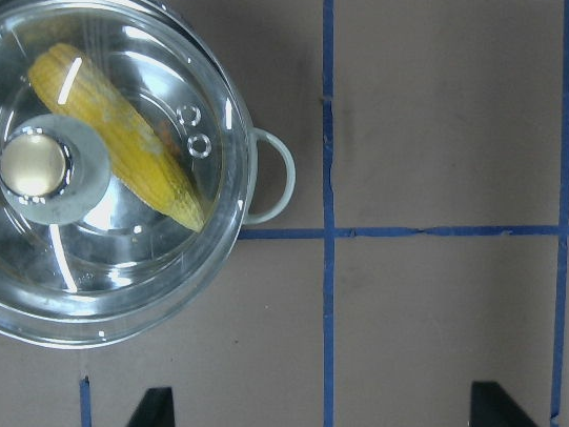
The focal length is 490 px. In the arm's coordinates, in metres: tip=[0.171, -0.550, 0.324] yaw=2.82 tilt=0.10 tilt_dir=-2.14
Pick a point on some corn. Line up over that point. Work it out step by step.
Corn: pixel (141, 161)
Going straight down, the gripper lands at: (288, 273)
Error right in the picture: about -0.116 m
Error up in the picture: about 0.102 m
Picture right, in the arm's axes = (cos(yaw), sin(yaw)) = (cos(2.82), sin(2.82)) = (-0.949, 0.316)
Picture up, in the arm's axes = (-sin(yaw), cos(yaw)) = (-0.316, -0.949)
Move = error right * picture right + error up * picture up = -0.116 * (-0.949, 0.316) + 0.102 * (-0.316, -0.949) = (0.078, -0.133) m
Target = tip + move = (0.171, -0.550) + (0.078, -0.133) = (0.249, -0.683) m
Distance to move = sqrt(0.078^2 + (-0.133)^2) = 0.154 m
Lined up before the move (within 0.02 m)? 0.154 >= 0.02, so no
